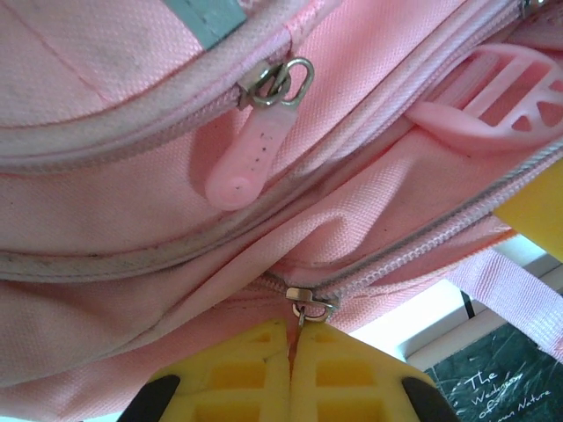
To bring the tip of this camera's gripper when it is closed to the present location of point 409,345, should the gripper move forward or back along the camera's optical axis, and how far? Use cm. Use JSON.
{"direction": "forward", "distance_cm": 8.7}

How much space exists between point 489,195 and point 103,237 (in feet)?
0.30

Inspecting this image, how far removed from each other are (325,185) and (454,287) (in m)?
0.12

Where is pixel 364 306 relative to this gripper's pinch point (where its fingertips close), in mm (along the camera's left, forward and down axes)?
(-23, 4, -8)

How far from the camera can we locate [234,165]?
80 mm

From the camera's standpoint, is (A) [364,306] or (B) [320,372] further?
(A) [364,306]

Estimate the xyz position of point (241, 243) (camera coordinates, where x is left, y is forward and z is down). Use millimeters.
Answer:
(10, 95, 8)

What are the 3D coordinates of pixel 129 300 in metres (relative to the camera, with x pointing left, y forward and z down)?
(0.040, 0.091, 0.023)

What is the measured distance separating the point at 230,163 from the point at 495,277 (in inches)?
5.75

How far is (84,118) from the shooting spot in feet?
0.22

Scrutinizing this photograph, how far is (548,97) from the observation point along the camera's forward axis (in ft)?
0.29

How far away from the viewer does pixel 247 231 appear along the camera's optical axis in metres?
0.10

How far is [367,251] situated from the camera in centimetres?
9.2

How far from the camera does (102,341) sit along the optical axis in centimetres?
8.9

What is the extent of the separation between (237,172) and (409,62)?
5.2 cm

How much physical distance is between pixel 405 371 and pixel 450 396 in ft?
0.47

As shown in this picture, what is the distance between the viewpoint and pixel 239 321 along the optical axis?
0.343 ft

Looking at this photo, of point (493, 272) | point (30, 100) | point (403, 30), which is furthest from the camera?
point (493, 272)

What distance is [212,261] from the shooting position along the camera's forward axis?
0.307 feet

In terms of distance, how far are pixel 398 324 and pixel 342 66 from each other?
5.55 inches

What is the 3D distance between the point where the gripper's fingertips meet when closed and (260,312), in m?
0.01

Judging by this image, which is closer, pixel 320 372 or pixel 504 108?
pixel 320 372

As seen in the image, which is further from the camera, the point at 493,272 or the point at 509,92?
the point at 493,272

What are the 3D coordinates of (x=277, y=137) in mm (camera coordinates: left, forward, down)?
(1, 79, -17)

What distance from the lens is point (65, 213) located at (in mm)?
76

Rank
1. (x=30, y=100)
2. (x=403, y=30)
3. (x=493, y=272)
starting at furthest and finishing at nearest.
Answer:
(x=493, y=272)
(x=403, y=30)
(x=30, y=100)

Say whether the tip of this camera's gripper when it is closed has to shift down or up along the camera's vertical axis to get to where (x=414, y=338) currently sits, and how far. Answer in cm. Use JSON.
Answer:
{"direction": "down", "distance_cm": 3.2}
